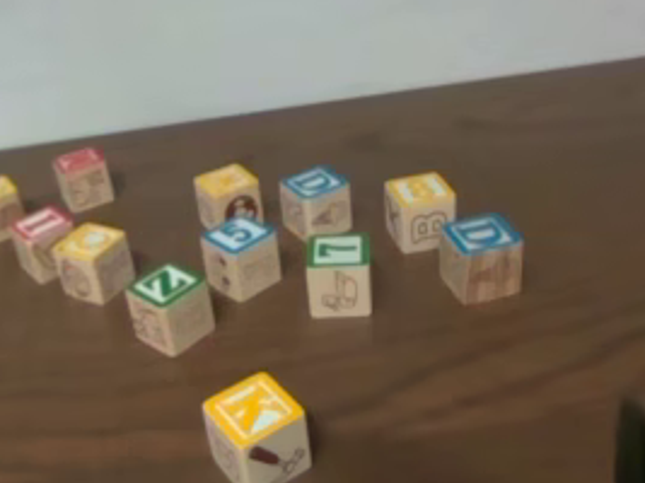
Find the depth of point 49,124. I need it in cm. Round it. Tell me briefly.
The camera sees point 49,124 at a depth of 60 cm.

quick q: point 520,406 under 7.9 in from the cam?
No.

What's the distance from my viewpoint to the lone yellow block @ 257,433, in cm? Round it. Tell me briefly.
The lone yellow block @ 257,433 has a depth from the camera of 29 cm.

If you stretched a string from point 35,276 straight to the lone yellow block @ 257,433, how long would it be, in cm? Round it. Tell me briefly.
The actual distance between point 35,276 and the lone yellow block @ 257,433 is close to 21 cm.

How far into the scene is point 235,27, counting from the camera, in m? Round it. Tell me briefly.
From the lens, point 235,27 is about 0.58 m away.

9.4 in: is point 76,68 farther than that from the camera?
Yes.

